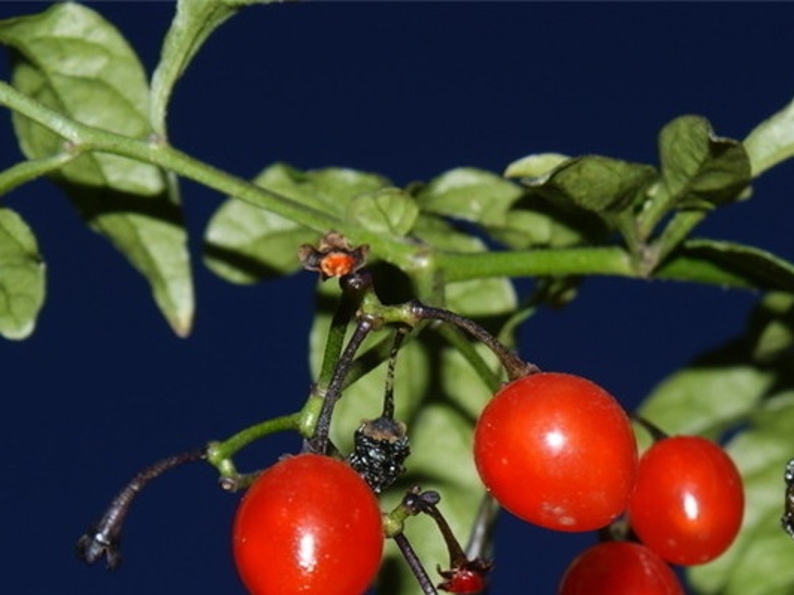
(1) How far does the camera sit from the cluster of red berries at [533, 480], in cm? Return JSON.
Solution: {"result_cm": 14.5}
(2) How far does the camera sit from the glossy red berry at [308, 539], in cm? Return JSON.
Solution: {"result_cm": 14.1}
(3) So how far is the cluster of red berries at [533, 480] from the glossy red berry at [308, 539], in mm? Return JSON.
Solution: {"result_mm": 14}
